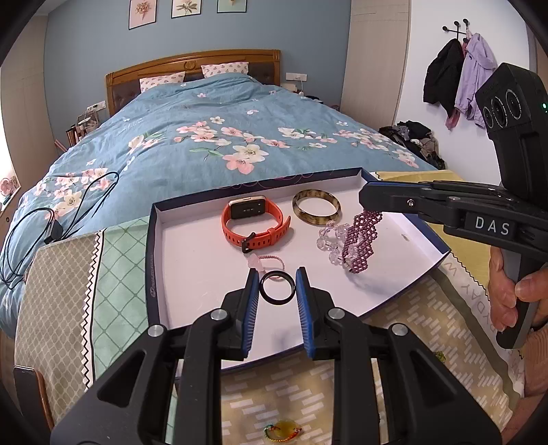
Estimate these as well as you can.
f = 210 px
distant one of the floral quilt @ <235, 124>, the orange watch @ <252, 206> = floral quilt
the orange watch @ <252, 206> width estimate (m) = 0.07
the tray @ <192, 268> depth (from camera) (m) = 0.19
